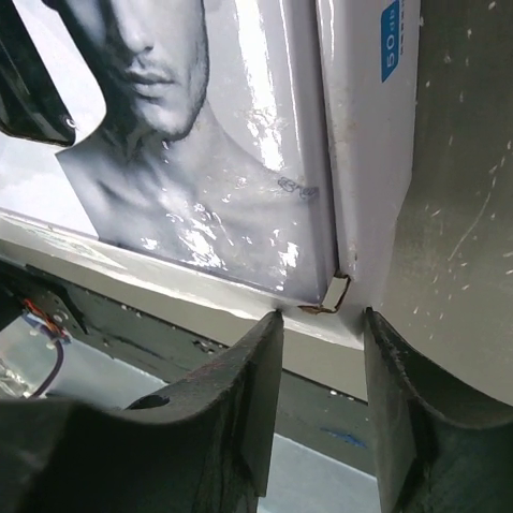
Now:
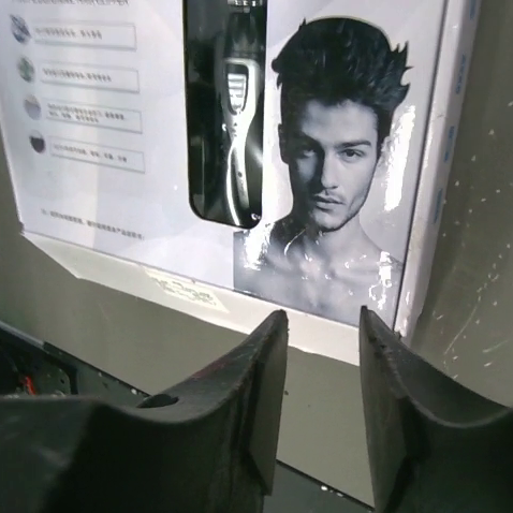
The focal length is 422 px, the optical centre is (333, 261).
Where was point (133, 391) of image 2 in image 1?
[123, 307]
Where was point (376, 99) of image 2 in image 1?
out of view
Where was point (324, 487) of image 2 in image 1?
[333, 392]
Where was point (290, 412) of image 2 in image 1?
hidden
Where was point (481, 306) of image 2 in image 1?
[496, 195]
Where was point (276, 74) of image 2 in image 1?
out of view
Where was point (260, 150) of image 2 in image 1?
out of view
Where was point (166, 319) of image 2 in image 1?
hidden
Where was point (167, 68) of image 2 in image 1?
out of view
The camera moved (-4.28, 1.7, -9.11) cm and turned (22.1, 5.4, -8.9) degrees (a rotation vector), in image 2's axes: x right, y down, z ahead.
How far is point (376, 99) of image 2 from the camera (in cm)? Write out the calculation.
Match in image 1: out of view, so can't triangulate
Estimated depth ≈ 16.6 cm
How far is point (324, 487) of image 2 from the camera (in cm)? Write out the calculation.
Match in image 1: (333, 392)
Lens distortion: small
Without the rotation = (333, 392) rotated by (-22.1, -5.4, 8.9) degrees = (248, 603)
Shift in y = 603 − 487 = 116 px
Pixels from centre = 603 − 261 = 342 px
Depth = (focal length × move down − pixels from centre × move ahead) / shift = (422 × 1.7 − 342 × (-9.11)) / 116 = (717.4 − (-3115.62)) / 116 = 3833.02 / 116 = 33.0 cm
